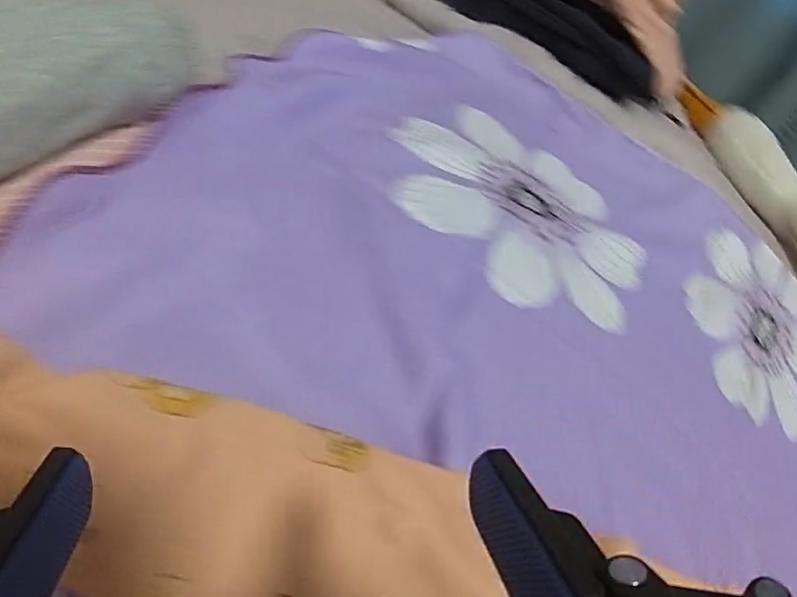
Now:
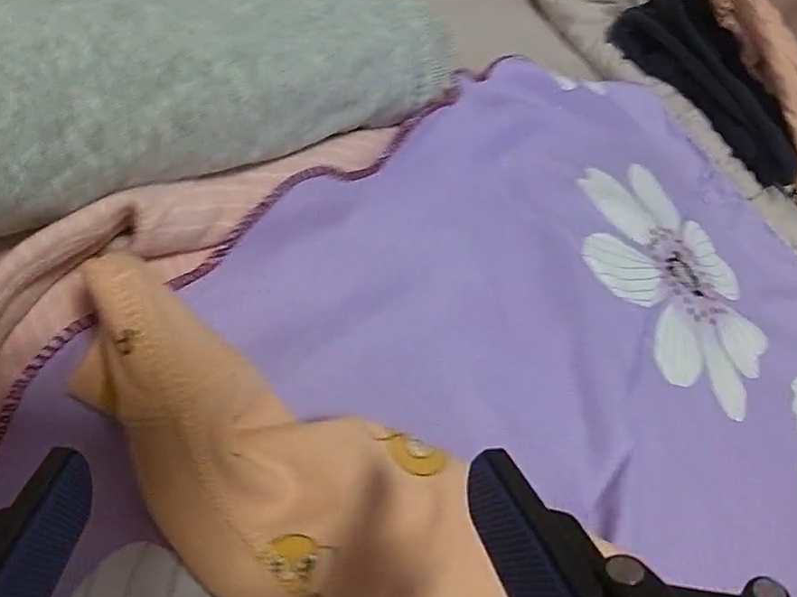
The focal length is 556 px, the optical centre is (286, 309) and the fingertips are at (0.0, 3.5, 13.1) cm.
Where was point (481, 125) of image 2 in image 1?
[272, 100]
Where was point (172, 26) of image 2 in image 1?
out of view
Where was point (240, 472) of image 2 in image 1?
[1, 427]
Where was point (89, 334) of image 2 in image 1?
out of view
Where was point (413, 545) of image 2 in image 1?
[184, 481]
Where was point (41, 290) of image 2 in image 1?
out of view
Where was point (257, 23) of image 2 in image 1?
out of view
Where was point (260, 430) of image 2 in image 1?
[17, 390]
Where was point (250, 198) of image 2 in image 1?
[3, 206]
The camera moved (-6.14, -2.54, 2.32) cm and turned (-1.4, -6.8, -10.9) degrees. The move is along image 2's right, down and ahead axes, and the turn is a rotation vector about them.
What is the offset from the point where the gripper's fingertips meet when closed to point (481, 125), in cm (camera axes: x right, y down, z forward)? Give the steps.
Same point in image 1: (272, 100)
Lens distortion: too large to triangulate
Depth ≈ 30.0 cm
Right of the camera ≈ 11.4 cm
Down from the camera ≈ -10.8 cm
Offset = (right, down, depth) − fingertips = (11.4, -10.8, 30.0) − (0.0, 3.5, 13.1) = (11.4, -14.3, 16.9) cm
Would closing now pinch that exact spot? no
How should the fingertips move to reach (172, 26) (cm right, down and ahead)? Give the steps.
Same point in image 1: out of view, so can't triangulate
Depth ≈ 14.0 cm
Right of the camera ≈ -3.2 cm
Down from the camera ≈ -8.0 cm
Offset = (right, down, depth) − fingertips = (-3.2, -8.0, 14.0) − (0.0, 3.5, 13.1) = (-3.2, -11.5, 0.9) cm
Would closing now pinch that exact spot? no
